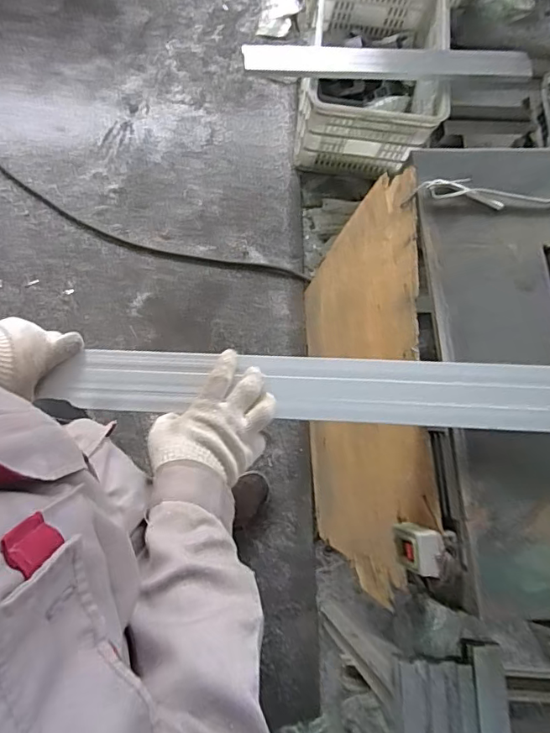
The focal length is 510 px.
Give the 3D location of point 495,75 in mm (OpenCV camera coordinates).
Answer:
(536, -747, 1312)

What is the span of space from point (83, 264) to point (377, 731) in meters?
1.37

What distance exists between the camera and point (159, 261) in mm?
1426

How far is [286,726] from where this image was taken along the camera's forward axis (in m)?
1.32

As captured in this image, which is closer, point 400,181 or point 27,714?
point 27,714

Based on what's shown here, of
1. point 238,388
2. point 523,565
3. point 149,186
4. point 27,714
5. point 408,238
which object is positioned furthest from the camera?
point 149,186

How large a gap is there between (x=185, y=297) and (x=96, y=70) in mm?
807

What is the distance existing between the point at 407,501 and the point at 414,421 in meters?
0.15

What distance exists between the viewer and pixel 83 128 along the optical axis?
4.725ft

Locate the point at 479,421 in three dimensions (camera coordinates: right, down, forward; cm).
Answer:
(22.7, 5.6, 65.4)

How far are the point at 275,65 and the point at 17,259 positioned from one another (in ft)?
2.87

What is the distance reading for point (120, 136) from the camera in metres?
1.46

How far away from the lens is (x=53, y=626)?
23.1cm

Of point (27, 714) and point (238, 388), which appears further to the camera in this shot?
point (238, 388)

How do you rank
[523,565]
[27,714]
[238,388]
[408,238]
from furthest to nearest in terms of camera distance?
[408,238] → [523,565] → [238,388] → [27,714]

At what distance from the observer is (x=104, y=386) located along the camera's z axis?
626 mm

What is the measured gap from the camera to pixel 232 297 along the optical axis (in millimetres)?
1452

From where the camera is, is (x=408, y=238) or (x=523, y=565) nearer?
(x=523, y=565)

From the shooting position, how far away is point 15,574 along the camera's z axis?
0.693 feet

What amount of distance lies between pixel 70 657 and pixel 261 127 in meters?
1.57

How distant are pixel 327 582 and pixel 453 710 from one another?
0.59 metres

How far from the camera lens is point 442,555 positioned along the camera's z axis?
0.67 metres

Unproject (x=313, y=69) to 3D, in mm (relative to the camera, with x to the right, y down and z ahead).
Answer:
(83, -753, 1235)
